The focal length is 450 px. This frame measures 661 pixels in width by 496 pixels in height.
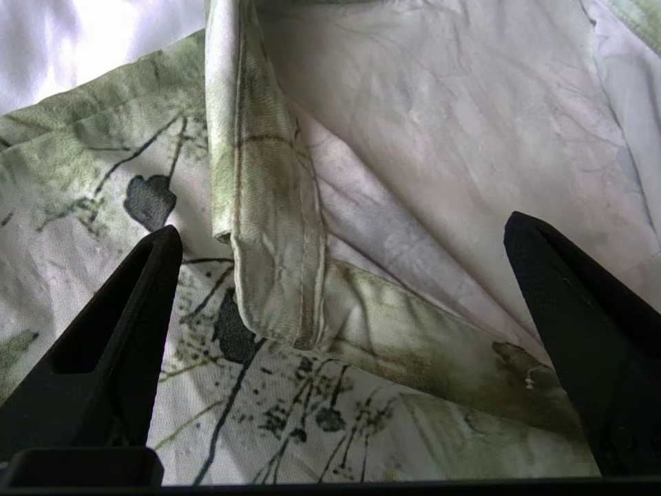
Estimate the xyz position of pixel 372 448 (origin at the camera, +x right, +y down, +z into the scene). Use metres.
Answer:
(0.013, 0.063, 0.141)

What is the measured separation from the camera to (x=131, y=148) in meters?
0.141

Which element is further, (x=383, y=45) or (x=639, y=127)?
(x=639, y=127)

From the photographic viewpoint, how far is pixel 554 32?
223mm

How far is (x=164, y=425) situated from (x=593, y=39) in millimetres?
257

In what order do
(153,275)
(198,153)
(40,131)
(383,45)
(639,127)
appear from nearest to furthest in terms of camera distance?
(153,275) < (40,131) < (198,153) < (383,45) < (639,127)

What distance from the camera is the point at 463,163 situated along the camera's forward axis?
0.178 m

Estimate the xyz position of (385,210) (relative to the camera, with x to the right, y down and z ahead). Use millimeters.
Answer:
(17, -12, 146)

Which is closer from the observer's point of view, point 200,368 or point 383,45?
point 200,368

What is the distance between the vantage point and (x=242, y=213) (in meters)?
0.111

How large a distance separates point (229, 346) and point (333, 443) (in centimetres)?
4.4

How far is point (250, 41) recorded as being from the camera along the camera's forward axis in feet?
0.412

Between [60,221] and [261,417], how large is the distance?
3.20 inches

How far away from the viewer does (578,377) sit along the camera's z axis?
99 mm

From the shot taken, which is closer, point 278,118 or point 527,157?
point 278,118

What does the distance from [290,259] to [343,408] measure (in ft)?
0.177

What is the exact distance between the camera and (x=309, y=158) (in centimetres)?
13.9

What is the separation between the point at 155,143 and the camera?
5.72 inches

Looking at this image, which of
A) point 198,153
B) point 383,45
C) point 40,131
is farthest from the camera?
point 383,45

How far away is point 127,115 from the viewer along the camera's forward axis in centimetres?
14.3

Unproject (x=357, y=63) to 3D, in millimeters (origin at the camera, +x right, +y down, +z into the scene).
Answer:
(10, -70, 171)

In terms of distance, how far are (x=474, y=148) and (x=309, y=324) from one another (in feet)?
0.345

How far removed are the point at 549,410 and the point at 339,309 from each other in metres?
0.080
